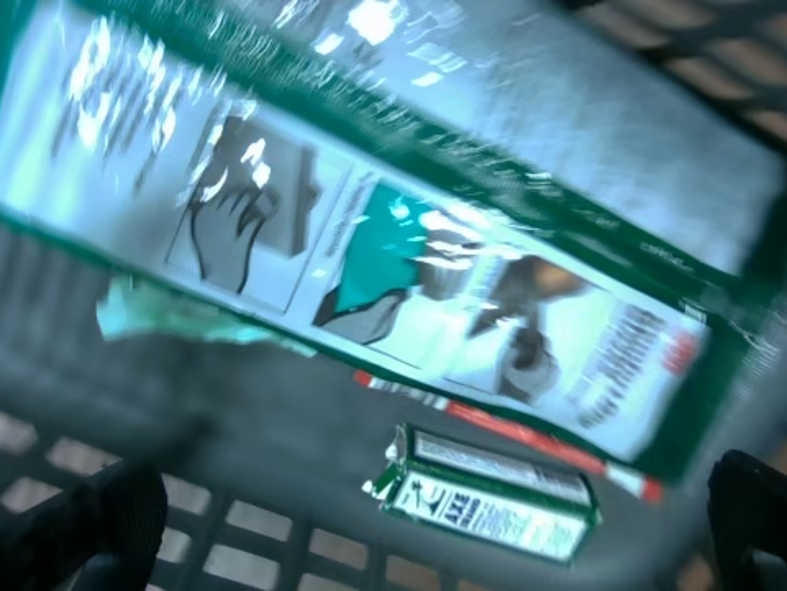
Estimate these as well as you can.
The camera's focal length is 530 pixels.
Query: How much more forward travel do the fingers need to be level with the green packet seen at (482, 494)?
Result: Around 9.4 centimetres
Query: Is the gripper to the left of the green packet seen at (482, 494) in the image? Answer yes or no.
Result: Yes
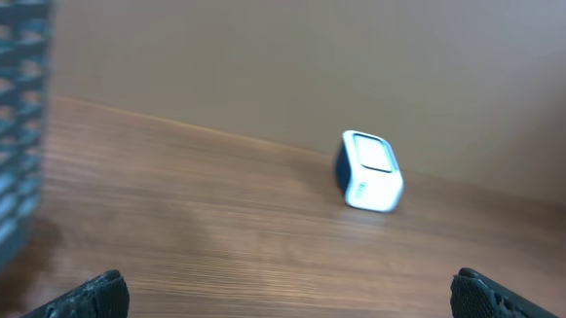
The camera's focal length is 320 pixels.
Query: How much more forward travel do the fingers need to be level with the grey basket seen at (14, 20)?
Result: Around 12.6 centimetres
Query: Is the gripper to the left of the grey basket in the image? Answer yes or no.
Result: No
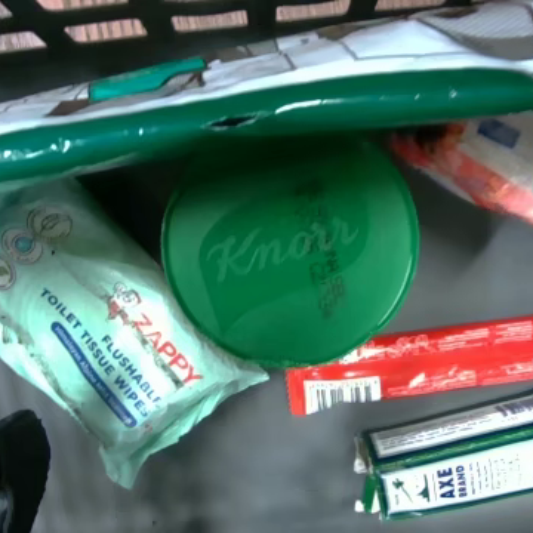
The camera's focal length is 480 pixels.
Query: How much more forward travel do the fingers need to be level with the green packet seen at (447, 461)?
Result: Around 7.3 centimetres
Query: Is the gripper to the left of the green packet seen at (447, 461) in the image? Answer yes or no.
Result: Yes
